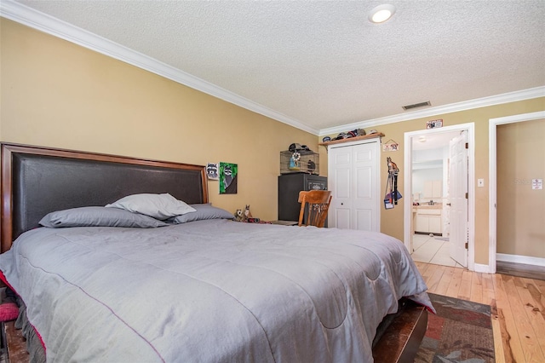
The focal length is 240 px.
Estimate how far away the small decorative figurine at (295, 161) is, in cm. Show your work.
Edge pixels: (295, 152), (294, 170)
Physical size ≈ 31.1 cm
Apparent size = √((295 - 294)² + (170 - 152)²) = 18 px
Distance from the camera = focal length × physical size / apparent size = 240 × 31.1 / 18 = 414.7 cm
